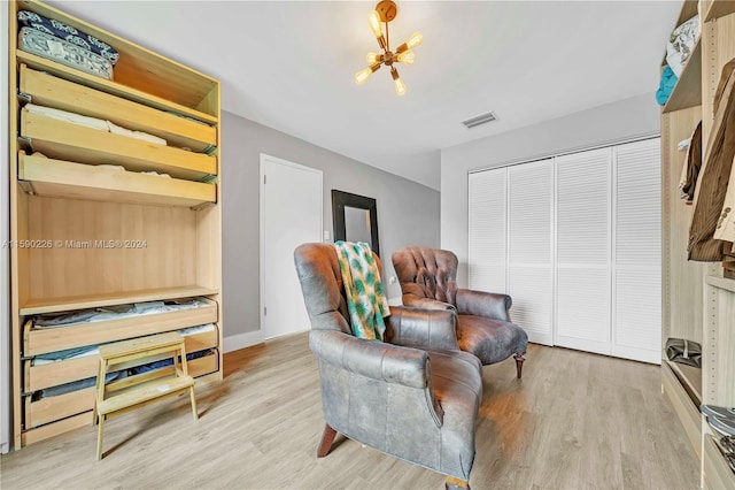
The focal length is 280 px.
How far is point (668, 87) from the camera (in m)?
1.697
